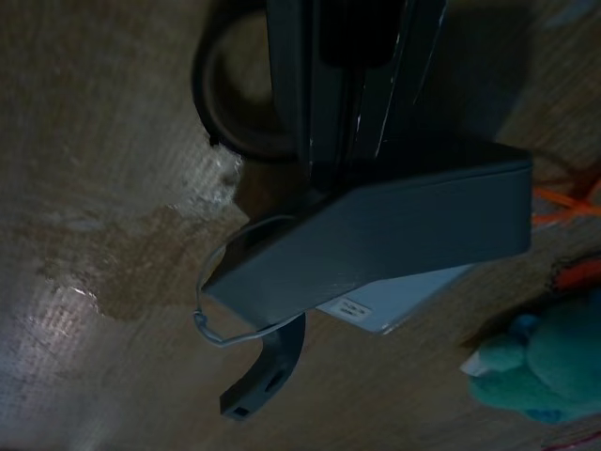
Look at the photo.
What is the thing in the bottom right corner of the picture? a teal plush toy
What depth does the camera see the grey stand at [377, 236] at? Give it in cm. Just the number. 10.5
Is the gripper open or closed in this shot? can't tell from this view
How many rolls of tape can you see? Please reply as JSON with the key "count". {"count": 1}
